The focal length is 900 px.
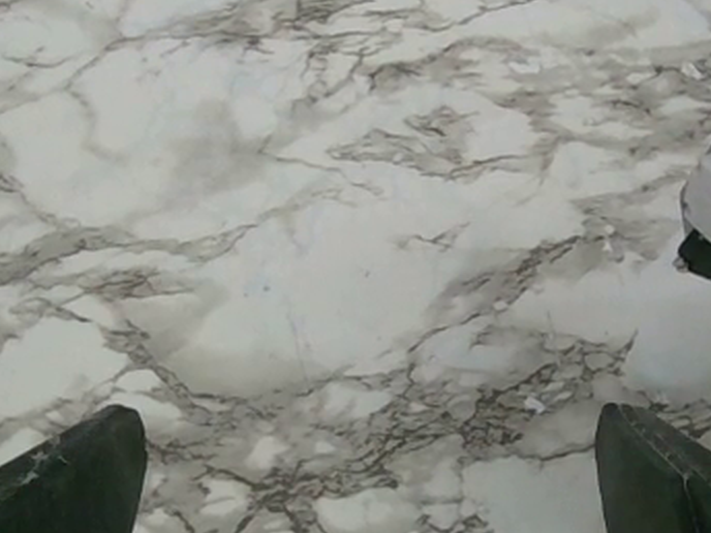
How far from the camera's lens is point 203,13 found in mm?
469

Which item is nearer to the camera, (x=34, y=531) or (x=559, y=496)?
(x=34, y=531)

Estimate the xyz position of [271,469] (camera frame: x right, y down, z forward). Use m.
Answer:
(-0.033, 0.081, 0.356)

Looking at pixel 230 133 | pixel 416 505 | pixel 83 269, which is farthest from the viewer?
pixel 230 133

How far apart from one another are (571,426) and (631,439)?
0.249 metres

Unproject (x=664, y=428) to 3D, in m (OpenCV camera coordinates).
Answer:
(0.045, 0.023, 0.125)

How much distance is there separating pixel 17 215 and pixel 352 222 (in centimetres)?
14.9

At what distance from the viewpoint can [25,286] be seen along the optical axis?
0.395 metres

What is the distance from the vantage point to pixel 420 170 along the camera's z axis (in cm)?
42.4

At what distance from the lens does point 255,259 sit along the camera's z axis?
401 millimetres

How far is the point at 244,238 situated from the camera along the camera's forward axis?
1.332ft

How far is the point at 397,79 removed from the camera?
1.475 ft

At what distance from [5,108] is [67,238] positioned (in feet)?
0.265

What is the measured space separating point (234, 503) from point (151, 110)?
0.196 metres

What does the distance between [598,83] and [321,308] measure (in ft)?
0.613

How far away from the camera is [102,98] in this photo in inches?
17.44

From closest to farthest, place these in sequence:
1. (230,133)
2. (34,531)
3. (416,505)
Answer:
1. (34,531)
2. (416,505)
3. (230,133)

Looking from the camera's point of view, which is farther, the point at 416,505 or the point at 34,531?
the point at 416,505

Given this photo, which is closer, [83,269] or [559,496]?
[559,496]

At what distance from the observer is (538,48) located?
460 mm

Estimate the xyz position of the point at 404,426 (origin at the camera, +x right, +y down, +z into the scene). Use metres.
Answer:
(0.020, 0.066, 0.365)

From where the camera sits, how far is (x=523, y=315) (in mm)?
389

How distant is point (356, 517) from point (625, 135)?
8.96 inches
